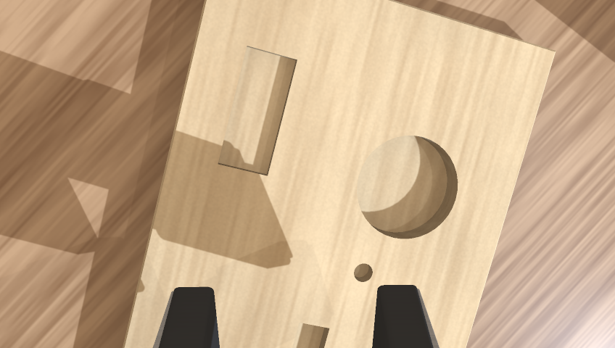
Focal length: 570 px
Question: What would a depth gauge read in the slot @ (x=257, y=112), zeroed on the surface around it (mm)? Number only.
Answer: 3

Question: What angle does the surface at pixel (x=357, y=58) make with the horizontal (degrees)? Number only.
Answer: 0

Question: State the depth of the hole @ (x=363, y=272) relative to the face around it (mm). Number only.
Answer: 4

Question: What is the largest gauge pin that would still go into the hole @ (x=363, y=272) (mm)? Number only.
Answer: 5

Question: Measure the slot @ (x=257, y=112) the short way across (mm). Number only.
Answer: 13

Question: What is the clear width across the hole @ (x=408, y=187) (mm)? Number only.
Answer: 28

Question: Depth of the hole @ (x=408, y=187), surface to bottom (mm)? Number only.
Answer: 7

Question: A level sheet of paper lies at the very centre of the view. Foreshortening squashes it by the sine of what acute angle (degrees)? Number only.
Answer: 78

